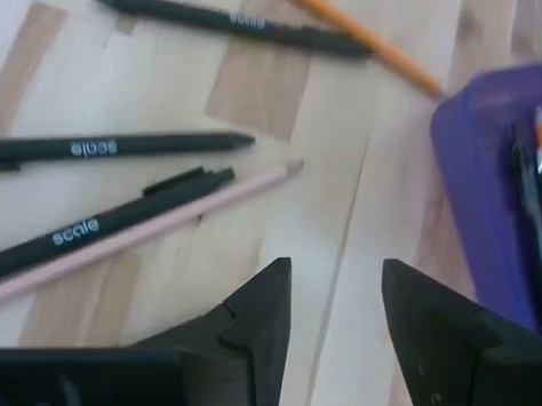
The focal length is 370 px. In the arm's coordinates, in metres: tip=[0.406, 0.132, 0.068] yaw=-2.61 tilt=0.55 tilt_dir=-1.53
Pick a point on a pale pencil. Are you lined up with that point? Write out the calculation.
Pale pencil: pixel (133, 236)
Spot straight below the gripper: (278, 264)
Error right in the image ≈ -0.069 m
Error up in the image ≈ 0.014 m
Image right, in the arm's axes = (cos(yaw), sin(yaw)) = (cos(-2.61), sin(-2.61)) = (-0.862, -0.507)
Image up, in the arm's axes = (-sin(yaw), cos(yaw)) = (0.507, -0.862)
Move = error right × image right + error up × image up = -0.069 × (-0.862, -0.507) + 0.014 × (0.507, -0.862) = (0.067, 0.023) m
Target = tip + move = (0.406, 0.132) + (0.067, 0.023) = (0.473, 0.155) m
Length of the move = √(0.067² + 0.023²) = 0.071 m
Lined up (within 0.02 m)? 0.071 ≥ 0.02, so no
